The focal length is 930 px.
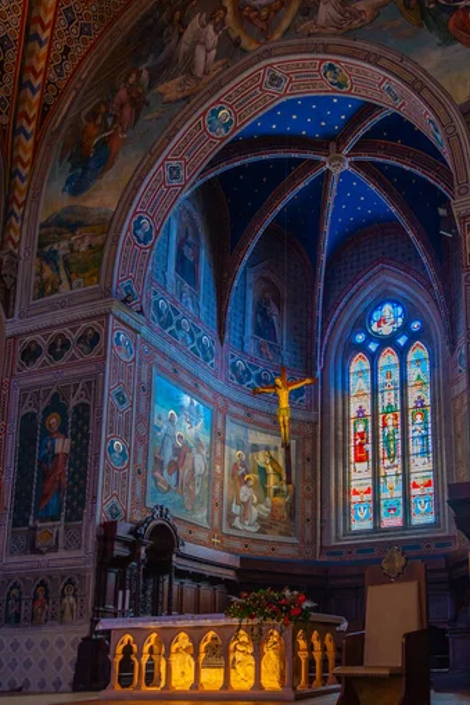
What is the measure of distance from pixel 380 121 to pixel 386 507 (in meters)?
9.08

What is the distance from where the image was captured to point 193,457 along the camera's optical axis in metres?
20.2

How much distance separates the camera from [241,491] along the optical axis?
21.9 m

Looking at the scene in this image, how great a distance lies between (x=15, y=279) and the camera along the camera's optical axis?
18.8 m

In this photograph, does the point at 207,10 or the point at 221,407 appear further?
the point at 221,407

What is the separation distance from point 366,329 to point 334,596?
6.87m

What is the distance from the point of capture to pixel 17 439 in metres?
17.9

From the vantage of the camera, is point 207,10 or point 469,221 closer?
point 469,221

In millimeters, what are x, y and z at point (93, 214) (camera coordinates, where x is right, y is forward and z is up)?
(-2870, 18812, 2798)

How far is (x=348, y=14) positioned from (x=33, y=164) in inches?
274

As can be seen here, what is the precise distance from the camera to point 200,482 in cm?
2040

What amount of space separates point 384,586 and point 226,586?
14.0 metres

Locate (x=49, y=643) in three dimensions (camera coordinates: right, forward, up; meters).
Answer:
(-3.25, 16.14, -5.09)

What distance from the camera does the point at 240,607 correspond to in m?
10.9

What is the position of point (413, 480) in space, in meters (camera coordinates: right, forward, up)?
(4.29, 22.33, -3.08)

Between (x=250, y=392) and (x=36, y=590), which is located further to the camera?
(x=250, y=392)

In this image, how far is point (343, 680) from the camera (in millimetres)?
7052

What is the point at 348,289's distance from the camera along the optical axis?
2468cm

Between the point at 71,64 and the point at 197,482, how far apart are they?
29.9 feet

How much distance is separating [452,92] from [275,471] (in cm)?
1069

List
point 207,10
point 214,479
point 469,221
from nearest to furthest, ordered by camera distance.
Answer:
point 469,221 → point 207,10 → point 214,479

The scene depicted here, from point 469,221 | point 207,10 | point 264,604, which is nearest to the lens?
point 264,604

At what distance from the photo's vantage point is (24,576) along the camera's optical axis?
1682 cm
